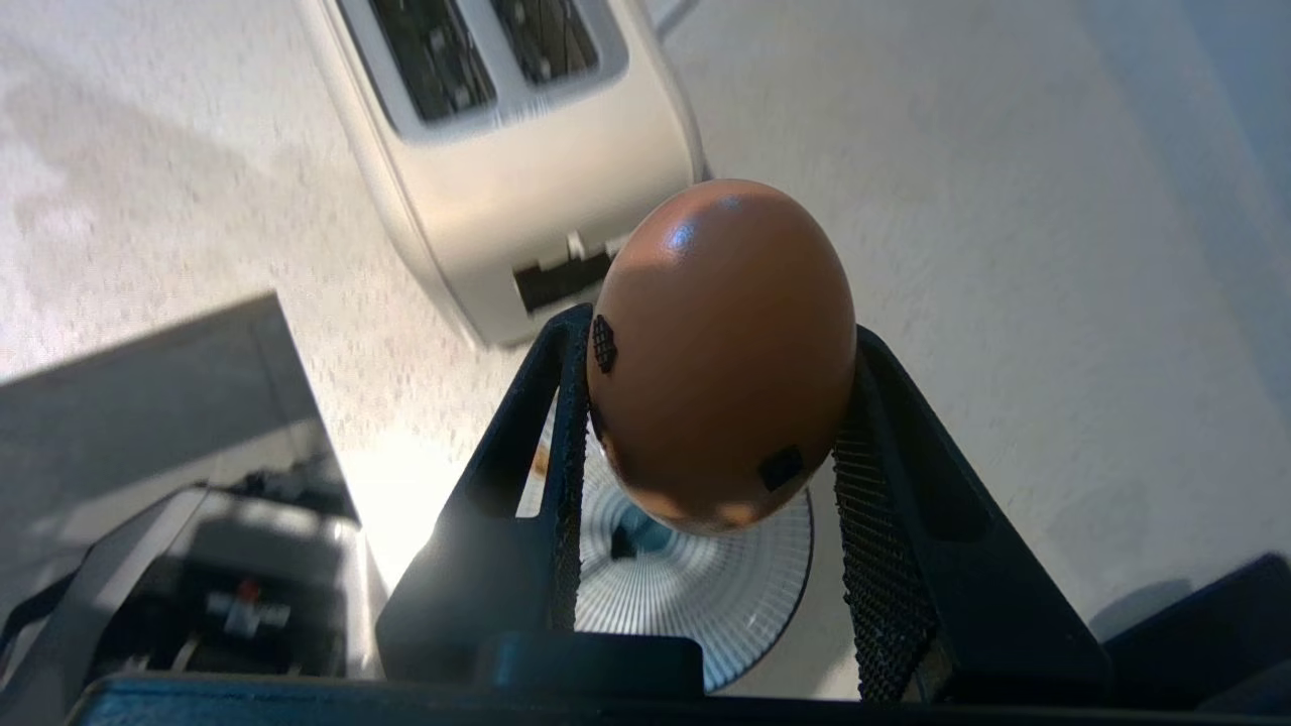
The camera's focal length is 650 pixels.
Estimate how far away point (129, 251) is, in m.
0.37
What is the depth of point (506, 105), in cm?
23.9
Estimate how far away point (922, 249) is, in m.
0.44
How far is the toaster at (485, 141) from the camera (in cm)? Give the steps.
True size ~ 11.9 cm
Edge pixels: (374, 190), (664, 65)
Size in the image = sqrt((664 - 374)**2 + (190 - 65)**2) = 316 px
Distance = focal length * true size / size in the image = 650 * 11.9 / 316 = 24.5 cm
